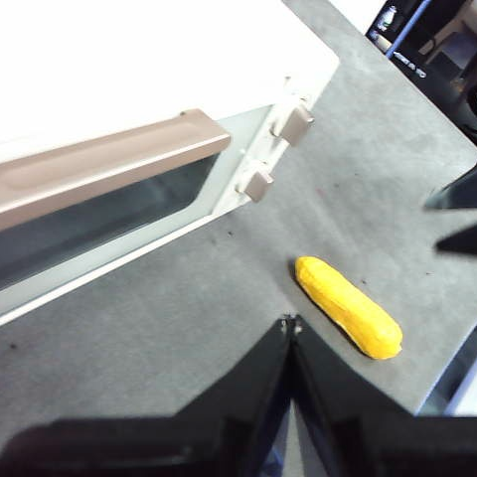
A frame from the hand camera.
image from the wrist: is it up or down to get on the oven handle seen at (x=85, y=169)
up
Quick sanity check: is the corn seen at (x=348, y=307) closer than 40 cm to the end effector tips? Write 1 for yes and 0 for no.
1
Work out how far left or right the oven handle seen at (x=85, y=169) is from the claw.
left 8.8 cm
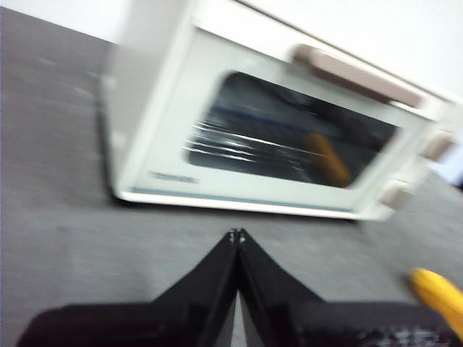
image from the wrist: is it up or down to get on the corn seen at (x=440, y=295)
down
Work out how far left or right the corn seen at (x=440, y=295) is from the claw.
right 23.1 cm
